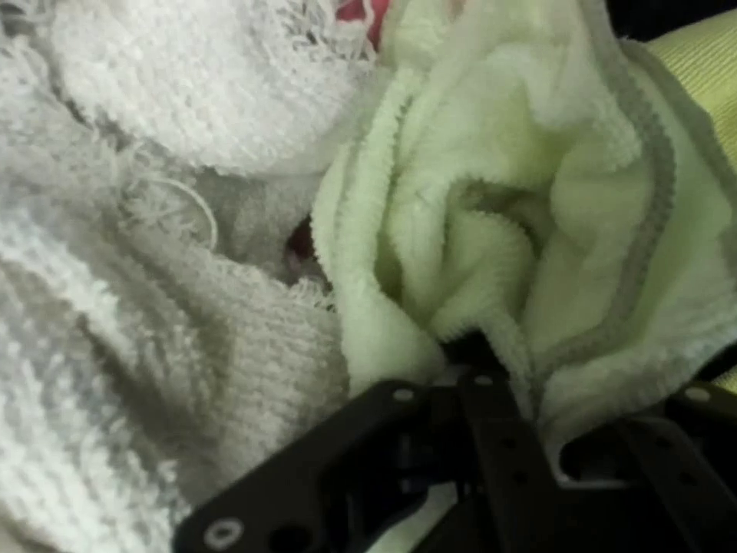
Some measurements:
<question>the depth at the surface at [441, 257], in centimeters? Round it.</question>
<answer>About 14 cm.</answer>
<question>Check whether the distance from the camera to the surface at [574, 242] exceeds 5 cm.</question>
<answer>Yes.</answer>
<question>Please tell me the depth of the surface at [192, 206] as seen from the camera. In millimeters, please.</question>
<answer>About 140 mm.</answer>
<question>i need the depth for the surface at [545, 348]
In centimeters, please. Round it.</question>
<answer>About 13 cm.</answer>
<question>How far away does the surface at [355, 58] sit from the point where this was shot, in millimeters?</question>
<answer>About 130 mm.</answer>
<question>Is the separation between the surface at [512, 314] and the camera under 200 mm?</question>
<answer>Yes.</answer>
